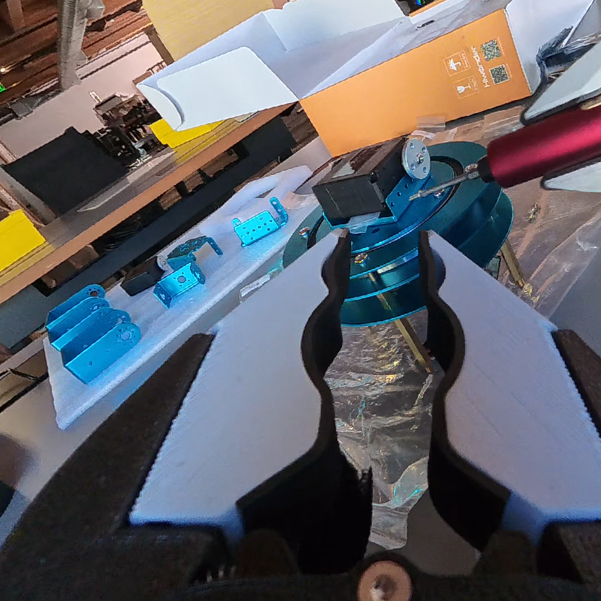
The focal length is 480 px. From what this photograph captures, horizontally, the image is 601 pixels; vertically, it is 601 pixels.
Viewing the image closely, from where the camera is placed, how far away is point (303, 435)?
0.247 feet

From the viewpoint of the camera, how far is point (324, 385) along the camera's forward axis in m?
0.084

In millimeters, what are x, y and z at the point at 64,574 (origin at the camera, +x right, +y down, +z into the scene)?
(-26, 32, 65)

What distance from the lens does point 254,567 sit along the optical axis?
0.060m

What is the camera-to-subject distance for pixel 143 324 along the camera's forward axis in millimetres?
525

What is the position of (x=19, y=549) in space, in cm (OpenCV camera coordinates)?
(-3.3, 3.0, 6.8)

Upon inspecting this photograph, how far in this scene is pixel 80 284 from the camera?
4.489 feet

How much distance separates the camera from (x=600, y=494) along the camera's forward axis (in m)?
0.060

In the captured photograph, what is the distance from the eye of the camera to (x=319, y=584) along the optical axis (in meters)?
0.054

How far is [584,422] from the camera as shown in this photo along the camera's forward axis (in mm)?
69

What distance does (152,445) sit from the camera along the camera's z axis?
78mm
